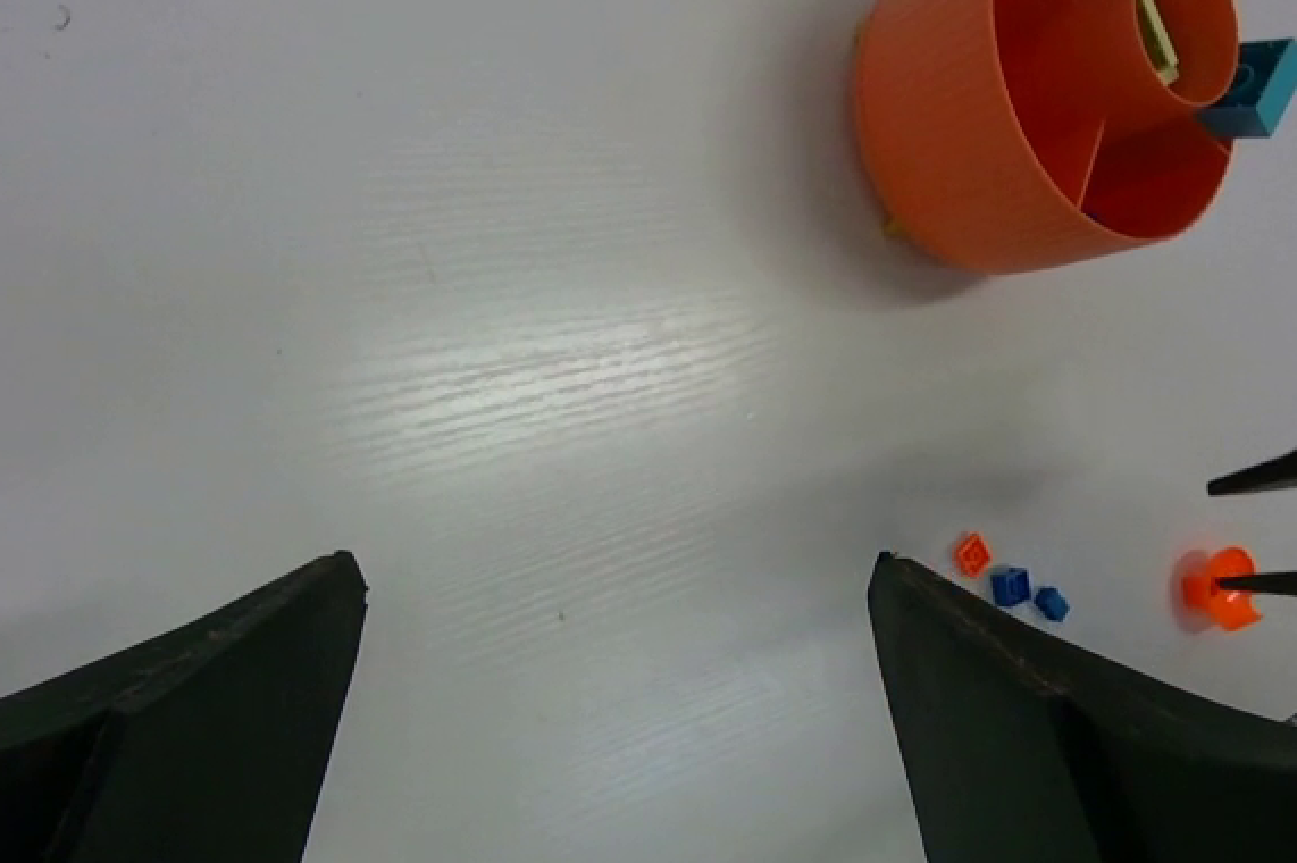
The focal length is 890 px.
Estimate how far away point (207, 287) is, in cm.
27.8
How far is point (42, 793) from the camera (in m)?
0.073
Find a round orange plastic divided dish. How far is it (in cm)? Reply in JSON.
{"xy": [973, 128], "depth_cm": 32.4}
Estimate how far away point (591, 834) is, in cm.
33.2
